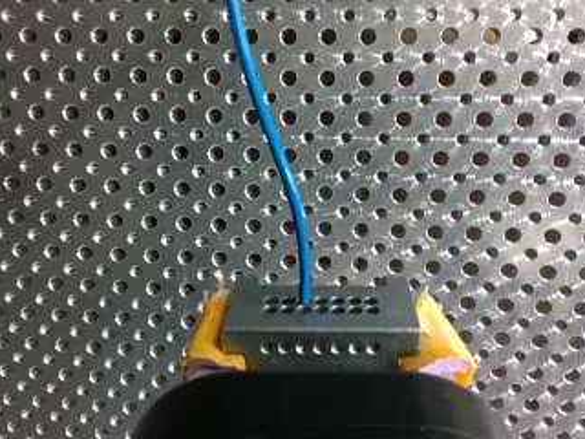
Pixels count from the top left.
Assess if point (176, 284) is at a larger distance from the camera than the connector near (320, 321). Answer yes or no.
yes
